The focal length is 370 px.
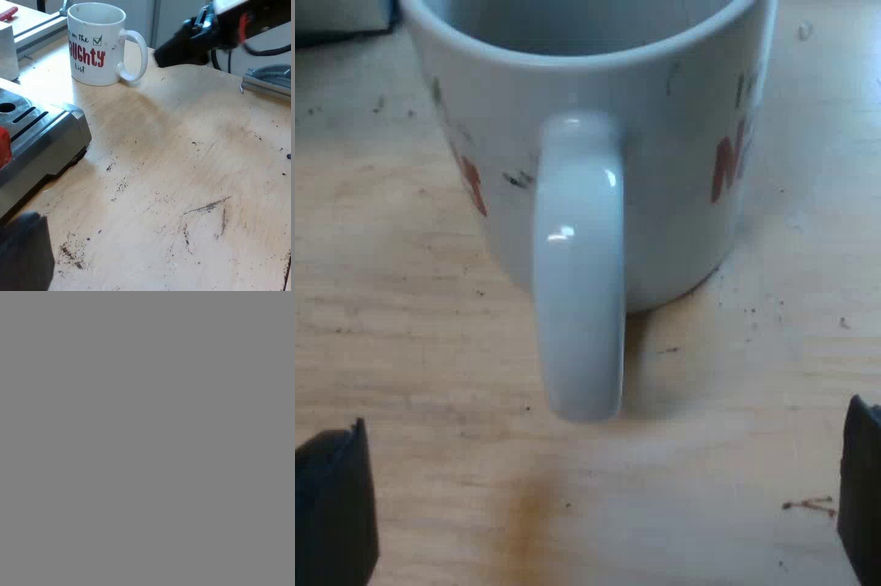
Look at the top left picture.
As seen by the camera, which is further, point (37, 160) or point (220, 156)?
point (220, 156)

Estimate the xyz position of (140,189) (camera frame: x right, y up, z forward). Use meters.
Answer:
(-0.006, -0.048, 0.402)

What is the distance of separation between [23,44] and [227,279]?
18.29 inches

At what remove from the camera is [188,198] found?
0.399 metres

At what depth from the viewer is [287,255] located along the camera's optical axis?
13.91 inches

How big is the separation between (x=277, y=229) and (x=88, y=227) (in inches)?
7.64

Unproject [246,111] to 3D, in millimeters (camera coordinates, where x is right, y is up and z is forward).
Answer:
(152, 52, 549)

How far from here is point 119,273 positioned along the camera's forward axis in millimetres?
322

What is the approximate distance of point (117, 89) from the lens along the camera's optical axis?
1.839ft

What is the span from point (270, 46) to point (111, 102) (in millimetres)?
1009

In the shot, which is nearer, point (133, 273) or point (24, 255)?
point (24, 255)

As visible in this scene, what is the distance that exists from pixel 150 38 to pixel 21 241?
1443 mm

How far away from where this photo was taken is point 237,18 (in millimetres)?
389

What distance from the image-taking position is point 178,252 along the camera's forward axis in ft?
1.127

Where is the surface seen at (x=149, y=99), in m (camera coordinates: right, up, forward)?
(0.006, 0.069, 0.549)

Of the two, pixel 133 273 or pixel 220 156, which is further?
pixel 220 156

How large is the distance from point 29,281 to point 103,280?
0.224 m

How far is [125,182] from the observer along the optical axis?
16.05 inches

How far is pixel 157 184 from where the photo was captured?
41.2 centimetres

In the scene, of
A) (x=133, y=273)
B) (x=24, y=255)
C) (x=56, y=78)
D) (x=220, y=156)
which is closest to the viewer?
(x=24, y=255)

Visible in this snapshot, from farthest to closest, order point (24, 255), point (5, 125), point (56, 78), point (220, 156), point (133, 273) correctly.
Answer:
1. point (56, 78)
2. point (220, 156)
3. point (5, 125)
4. point (133, 273)
5. point (24, 255)

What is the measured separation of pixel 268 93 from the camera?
23.15 inches
